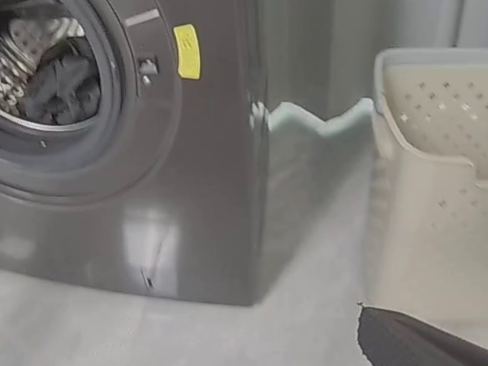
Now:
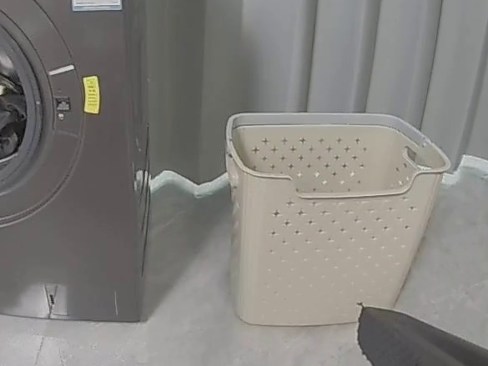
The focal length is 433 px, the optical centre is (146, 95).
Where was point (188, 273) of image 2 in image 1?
[313, 240]
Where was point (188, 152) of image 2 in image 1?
[316, 82]
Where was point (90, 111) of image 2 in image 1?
[187, 74]
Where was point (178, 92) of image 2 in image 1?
[302, 10]
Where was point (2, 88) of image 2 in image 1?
[83, 25]
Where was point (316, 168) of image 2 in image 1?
[482, 120]
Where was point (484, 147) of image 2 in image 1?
out of view
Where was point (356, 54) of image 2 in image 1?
out of view
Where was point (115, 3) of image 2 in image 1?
out of view
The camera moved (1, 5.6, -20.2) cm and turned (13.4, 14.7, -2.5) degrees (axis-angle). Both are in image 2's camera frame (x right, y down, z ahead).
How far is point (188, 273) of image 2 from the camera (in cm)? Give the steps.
Same point in image 1: (313, 240)
Lens distortion: too large to triangulate
Depth ≈ 92.6 cm
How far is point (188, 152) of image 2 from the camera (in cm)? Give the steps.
Same point in image 1: (316, 82)
Lens distortion: too large to triangulate
Depth ≈ 123.9 cm
